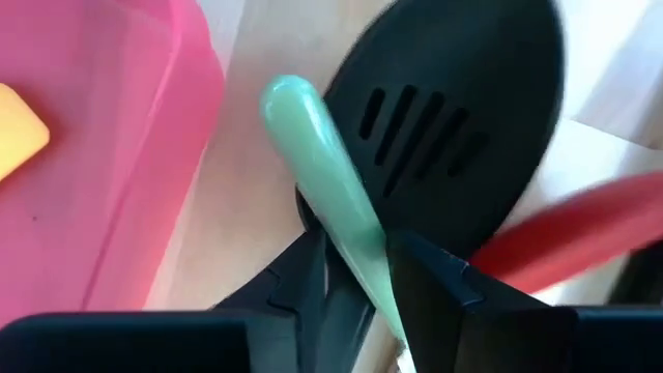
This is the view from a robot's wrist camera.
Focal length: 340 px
From the camera's view, which way, left or right, would the gripper need to slide to meet the red spoon located at [604, 223]? Answer: Right.
If you cut the photo vertically between the pale green handle located at [300, 125] and the black slotted spoon located at [442, 96], would the black slotted spoon located at [442, 96] be on the left-hand piece? Answer: No.
One person says the red spoon located at [604, 223] is left of the pale green handle located at [300, 125] in the camera view; another says right. Which word did the mistaken person use: left or right? Answer: Left.
